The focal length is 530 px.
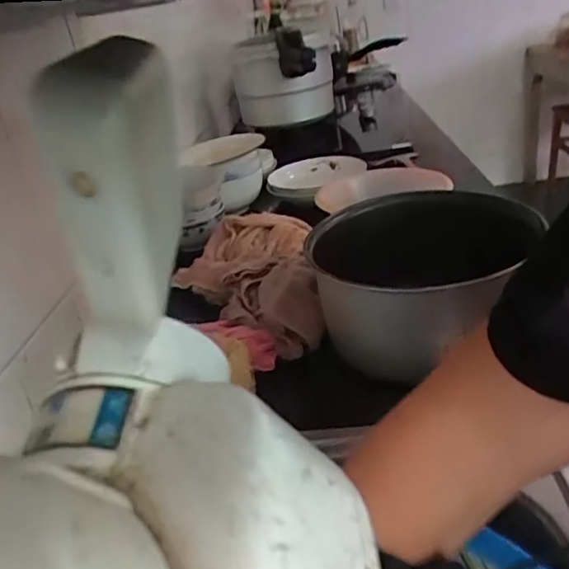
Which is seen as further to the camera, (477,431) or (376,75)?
(376,75)

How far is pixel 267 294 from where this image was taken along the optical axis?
542mm

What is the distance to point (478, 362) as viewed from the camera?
27.5cm

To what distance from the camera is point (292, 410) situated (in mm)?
600

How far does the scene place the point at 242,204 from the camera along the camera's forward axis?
89.3cm

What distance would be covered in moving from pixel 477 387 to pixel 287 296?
11.55 inches

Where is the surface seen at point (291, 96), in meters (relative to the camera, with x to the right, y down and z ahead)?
(0.014, -0.383, 1.081)

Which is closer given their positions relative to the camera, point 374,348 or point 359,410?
point 374,348

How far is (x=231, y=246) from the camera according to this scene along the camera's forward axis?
69.9 cm

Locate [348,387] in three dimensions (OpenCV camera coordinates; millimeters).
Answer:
(71, 115, 594)

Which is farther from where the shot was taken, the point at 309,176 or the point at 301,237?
the point at 309,176

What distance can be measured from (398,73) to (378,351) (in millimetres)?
1990

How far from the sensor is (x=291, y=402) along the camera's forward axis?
0.590 metres

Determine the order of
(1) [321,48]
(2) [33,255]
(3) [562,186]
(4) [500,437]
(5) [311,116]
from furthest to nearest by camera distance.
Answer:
1. (3) [562,186]
2. (5) [311,116]
3. (1) [321,48]
4. (2) [33,255]
5. (4) [500,437]

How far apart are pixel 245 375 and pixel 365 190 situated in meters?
0.416

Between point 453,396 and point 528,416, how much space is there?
0.117 ft

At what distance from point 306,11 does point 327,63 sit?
0.984 meters

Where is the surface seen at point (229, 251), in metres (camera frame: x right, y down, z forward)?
(-0.072, -0.043, 0.696)

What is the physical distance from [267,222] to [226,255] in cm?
7.3

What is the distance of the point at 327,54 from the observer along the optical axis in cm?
108.3

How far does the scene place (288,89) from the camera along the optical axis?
106.9 cm

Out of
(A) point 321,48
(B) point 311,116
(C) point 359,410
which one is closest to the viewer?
(C) point 359,410

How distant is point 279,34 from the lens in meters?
1.036
